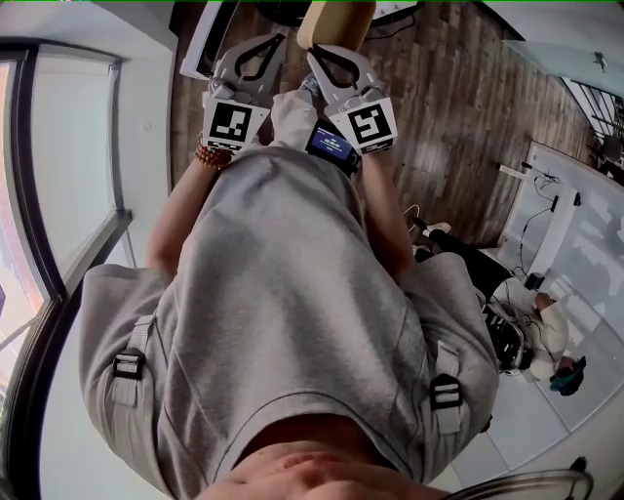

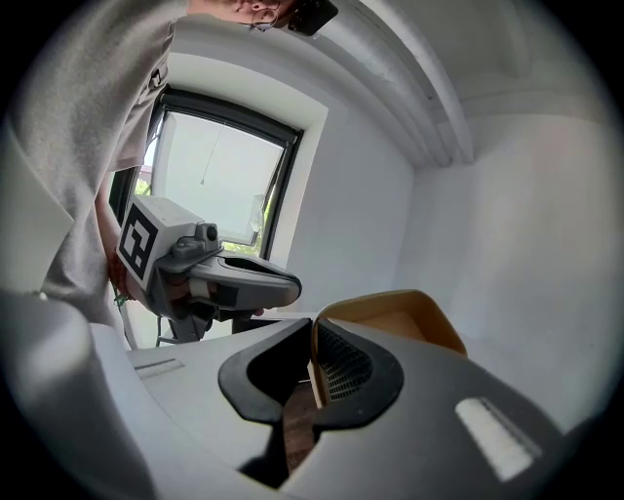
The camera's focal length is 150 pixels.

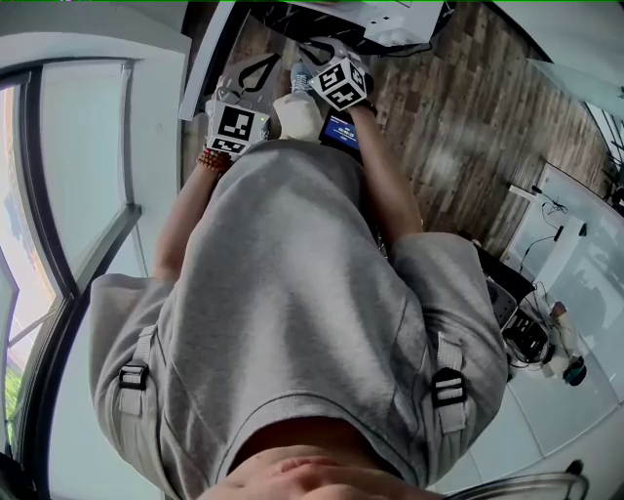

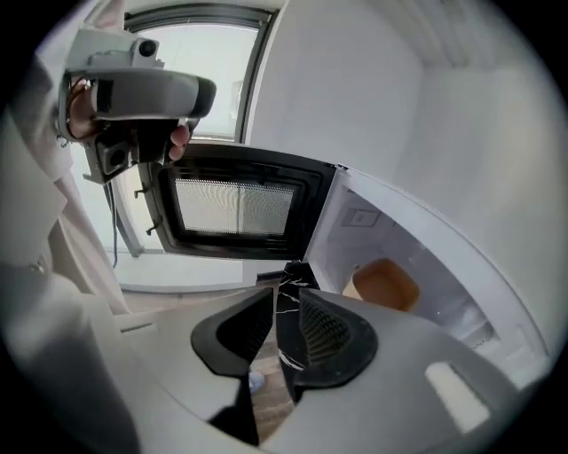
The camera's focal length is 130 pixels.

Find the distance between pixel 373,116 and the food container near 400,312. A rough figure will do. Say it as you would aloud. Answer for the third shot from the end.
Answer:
one thousand one hundred twenty millimetres
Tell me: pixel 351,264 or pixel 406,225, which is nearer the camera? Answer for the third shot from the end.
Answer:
pixel 351,264
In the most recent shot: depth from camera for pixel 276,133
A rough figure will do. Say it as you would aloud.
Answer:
four hundred forty-one millimetres
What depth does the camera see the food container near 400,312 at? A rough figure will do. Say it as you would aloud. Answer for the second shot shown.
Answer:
one hundred forty-eight millimetres
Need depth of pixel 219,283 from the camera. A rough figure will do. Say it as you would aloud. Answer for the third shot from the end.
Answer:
one hundred twenty-two millimetres
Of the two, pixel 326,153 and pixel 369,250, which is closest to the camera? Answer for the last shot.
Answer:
pixel 369,250
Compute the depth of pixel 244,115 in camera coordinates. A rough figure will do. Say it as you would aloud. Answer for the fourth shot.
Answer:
five hundred sixty-four millimetres
